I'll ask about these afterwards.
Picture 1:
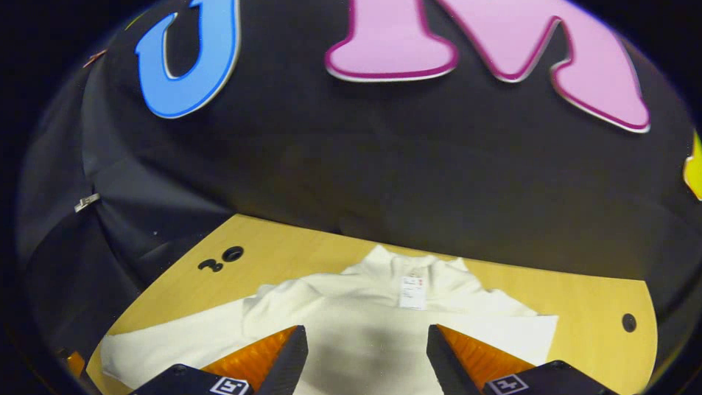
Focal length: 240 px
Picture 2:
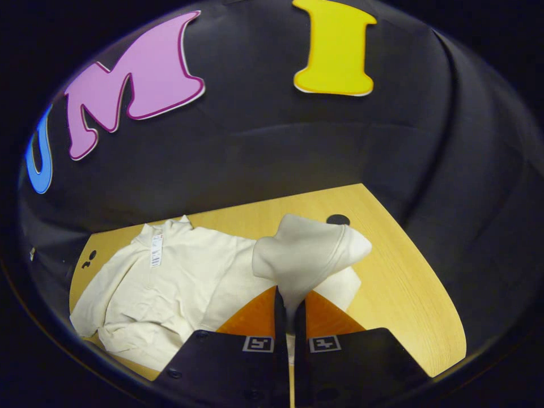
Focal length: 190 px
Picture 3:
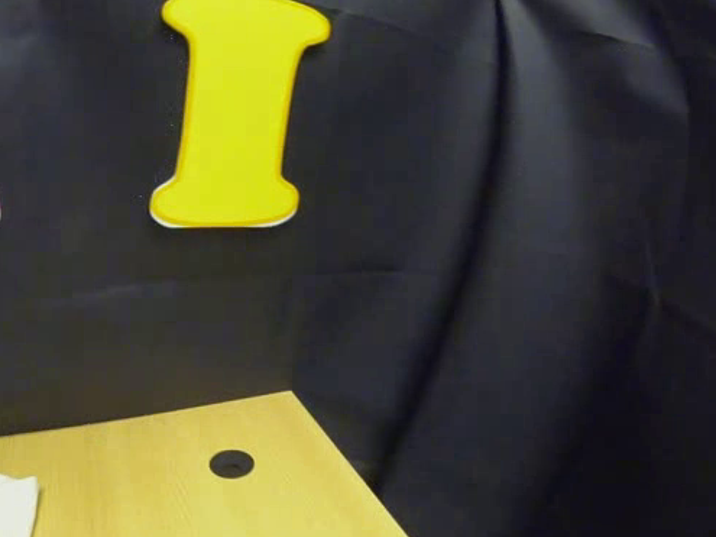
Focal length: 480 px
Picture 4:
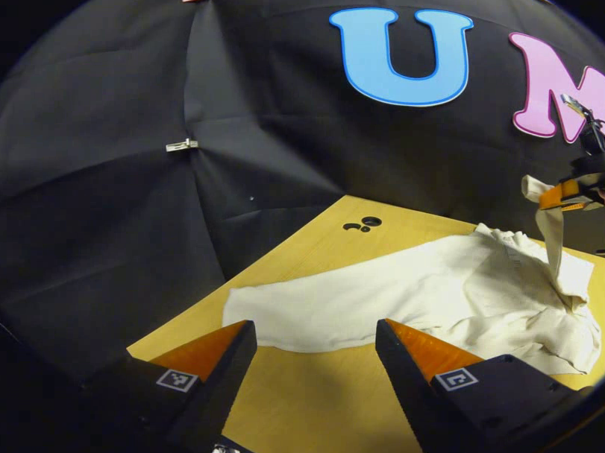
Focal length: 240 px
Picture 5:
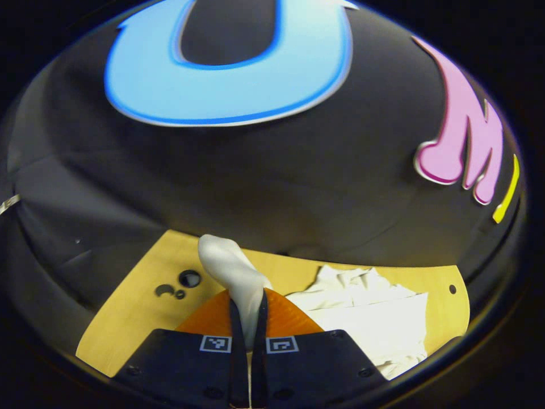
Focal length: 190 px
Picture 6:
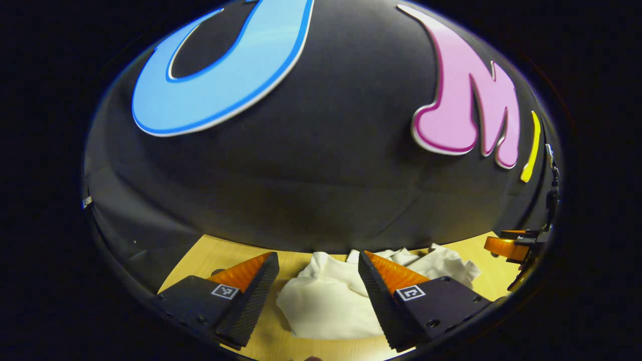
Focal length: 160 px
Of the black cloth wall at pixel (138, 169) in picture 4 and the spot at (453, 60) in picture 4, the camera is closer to the spot at (453, 60) in picture 4.
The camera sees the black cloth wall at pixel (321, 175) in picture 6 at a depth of 18.1cm.
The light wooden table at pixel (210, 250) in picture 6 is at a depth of 32.4cm.
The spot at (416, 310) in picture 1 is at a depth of 28.5cm.
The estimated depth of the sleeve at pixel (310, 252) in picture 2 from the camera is 14.7cm.
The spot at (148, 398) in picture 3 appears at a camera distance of 55.8cm.
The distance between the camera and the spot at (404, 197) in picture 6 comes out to 19.9cm.
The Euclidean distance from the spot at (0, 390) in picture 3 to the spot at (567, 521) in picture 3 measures 81.2cm.
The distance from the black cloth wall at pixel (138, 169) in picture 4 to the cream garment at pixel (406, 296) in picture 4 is 73.9cm.
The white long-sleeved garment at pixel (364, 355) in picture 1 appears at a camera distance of 22.2cm.
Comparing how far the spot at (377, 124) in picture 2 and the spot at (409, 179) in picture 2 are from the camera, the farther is the spot at (409, 179) in picture 2.
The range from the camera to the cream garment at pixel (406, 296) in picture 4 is 35.7cm.
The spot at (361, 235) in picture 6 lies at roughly 26.7cm from the camera.
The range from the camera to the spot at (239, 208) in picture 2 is 50.3cm.
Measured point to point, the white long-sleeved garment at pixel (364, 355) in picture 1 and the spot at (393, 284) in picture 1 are 14.1cm apart.
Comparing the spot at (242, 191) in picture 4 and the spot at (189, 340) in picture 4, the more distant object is the spot at (242, 191) in picture 4.
